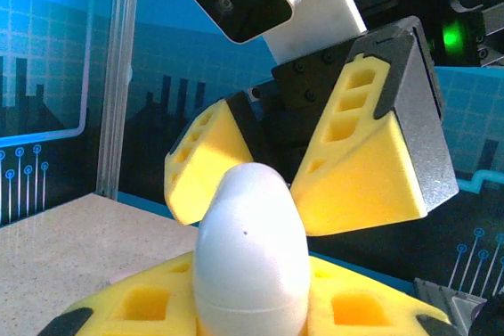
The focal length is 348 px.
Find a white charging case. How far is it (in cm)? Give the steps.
Location: (250, 265)
Endpoints: (193, 262), (308, 262)
Span in the image = 308 - 193 = 115 px
Actual span ≈ 2.0 cm
Distance = focal length · actual span / span in the image = 348 · 2.0 / 115 = 6.1 cm
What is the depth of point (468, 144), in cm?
62.3
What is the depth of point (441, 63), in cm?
23.4
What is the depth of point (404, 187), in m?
0.098
